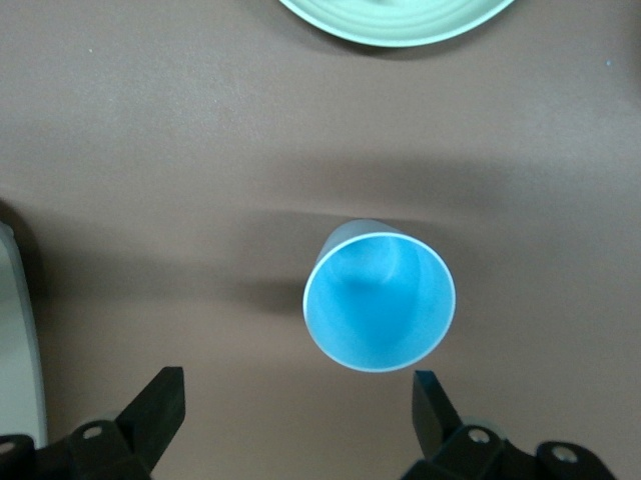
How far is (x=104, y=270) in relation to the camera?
0.273 metres

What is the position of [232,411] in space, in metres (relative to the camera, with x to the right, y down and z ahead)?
(-0.072, 0.133, 0.306)

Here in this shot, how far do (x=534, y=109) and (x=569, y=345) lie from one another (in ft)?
0.590

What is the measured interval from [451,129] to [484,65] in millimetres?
43

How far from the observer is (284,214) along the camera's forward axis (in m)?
0.266

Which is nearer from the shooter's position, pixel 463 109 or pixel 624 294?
pixel 463 109

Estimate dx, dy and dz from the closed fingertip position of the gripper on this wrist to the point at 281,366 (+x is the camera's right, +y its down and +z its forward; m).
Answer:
(-0.022, 0.031, 0.133)

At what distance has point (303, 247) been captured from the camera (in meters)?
0.272

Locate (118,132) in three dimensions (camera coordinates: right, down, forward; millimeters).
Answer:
(-133, -73, 250)

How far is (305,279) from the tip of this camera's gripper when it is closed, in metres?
0.120

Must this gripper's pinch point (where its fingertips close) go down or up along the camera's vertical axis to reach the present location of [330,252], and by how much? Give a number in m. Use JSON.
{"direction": "up", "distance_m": 0.058}

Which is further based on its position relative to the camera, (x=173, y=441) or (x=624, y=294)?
(x=173, y=441)

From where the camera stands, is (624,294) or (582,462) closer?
(582,462)

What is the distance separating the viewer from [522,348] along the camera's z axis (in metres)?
0.297

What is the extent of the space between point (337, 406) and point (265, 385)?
0.193ft

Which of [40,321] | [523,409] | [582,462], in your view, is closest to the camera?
[582,462]

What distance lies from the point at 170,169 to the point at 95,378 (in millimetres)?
174

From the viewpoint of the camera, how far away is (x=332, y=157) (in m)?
0.257

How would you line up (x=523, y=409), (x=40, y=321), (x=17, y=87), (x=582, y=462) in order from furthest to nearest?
(x=523, y=409) → (x=40, y=321) → (x=17, y=87) → (x=582, y=462)

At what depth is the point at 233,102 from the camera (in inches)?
9.71

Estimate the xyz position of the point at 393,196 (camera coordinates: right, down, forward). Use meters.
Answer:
(0.047, -0.033, 0.264)

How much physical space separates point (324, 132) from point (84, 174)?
0.161 m

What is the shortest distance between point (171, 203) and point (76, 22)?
0.120m

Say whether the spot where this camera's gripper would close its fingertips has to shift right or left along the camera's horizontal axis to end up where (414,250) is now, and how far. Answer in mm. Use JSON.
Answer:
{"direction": "right", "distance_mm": 67}

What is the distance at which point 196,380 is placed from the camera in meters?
0.298

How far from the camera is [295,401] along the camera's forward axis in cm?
30.5

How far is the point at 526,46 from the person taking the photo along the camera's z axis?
9.50 inches
